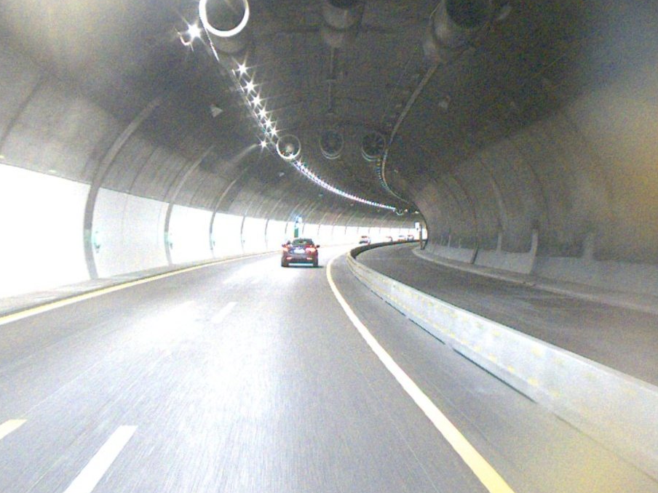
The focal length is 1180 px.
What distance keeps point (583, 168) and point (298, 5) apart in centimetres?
1113

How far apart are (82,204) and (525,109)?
1542cm

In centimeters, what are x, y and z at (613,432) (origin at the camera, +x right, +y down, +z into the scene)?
(213, 133, 887)

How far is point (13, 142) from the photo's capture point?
27.1 metres

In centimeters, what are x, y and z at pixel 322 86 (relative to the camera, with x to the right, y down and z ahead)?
(-31, -715, 5519)

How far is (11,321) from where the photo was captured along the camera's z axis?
789 inches

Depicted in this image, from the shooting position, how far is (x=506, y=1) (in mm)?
30336

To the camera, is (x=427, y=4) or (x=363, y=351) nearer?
(x=363, y=351)

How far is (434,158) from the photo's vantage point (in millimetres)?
71757

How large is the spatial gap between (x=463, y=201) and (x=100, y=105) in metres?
43.8

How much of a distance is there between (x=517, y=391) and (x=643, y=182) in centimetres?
2248

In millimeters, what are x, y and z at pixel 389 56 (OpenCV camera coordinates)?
(2287, -6883, 44579)

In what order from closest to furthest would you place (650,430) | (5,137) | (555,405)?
(650,430) < (555,405) < (5,137)

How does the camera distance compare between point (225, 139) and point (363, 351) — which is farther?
point (225, 139)

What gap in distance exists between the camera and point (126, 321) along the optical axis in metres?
20.4

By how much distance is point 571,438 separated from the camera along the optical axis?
9102 mm

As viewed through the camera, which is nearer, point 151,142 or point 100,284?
point 100,284

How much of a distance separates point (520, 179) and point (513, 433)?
138 ft

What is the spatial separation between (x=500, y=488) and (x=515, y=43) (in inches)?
1109

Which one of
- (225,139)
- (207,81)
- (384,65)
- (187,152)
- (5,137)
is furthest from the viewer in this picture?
(225,139)

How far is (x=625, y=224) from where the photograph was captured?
3539 cm

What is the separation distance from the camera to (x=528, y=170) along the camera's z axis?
48.0 meters

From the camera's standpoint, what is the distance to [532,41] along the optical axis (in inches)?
1292
